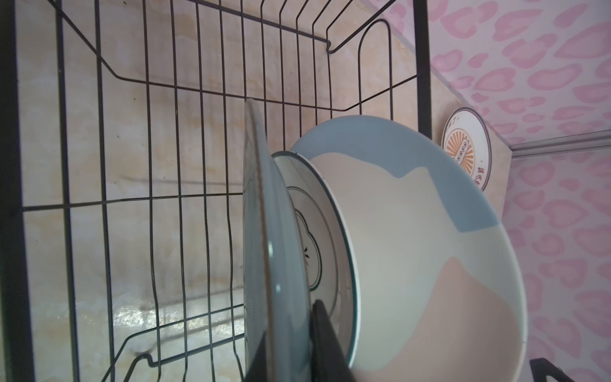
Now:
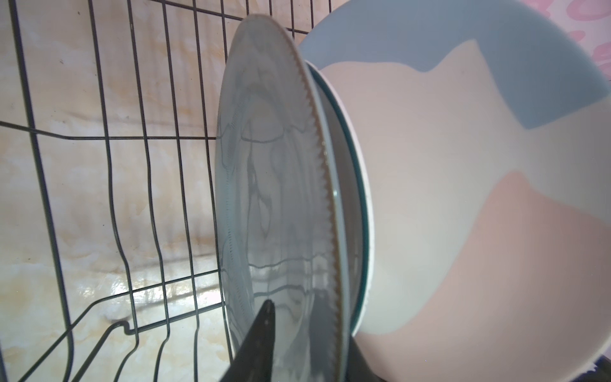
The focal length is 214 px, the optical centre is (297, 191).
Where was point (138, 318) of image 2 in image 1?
[161, 351]
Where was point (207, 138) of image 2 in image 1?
[228, 194]
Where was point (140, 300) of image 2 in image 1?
[161, 335]
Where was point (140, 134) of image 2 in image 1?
[176, 192]
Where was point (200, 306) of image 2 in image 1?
[213, 340]
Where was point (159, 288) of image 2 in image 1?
[180, 324]
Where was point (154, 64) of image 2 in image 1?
[189, 135]
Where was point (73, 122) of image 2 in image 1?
[123, 183]
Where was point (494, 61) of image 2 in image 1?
[438, 185]
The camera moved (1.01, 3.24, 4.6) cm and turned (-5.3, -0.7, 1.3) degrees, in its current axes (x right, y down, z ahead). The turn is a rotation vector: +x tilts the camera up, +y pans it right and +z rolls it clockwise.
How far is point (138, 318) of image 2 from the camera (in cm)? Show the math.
Match in image 1: (161, 351)
Lens distortion: small, but non-square pixels can throw off triangulation
Depth ~ 22.2 cm
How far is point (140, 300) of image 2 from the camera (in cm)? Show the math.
Match in image 1: (161, 335)
Lens distortion: small, but non-square pixels can throw off triangulation
Depth ~ 22.1 cm
